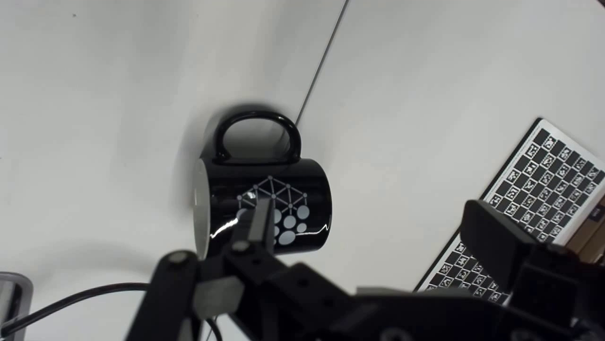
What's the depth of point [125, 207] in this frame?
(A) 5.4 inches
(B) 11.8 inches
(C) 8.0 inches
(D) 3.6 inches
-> (B) 11.8 inches
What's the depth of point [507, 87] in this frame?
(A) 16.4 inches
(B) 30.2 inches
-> (A) 16.4 inches
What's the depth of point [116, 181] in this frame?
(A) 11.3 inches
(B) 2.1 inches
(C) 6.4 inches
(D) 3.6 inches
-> (A) 11.3 inches
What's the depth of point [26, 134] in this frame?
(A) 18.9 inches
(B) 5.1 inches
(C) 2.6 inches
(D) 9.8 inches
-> (D) 9.8 inches
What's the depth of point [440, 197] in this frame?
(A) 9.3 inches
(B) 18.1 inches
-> (B) 18.1 inches
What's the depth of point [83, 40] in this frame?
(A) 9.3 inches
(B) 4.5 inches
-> (A) 9.3 inches
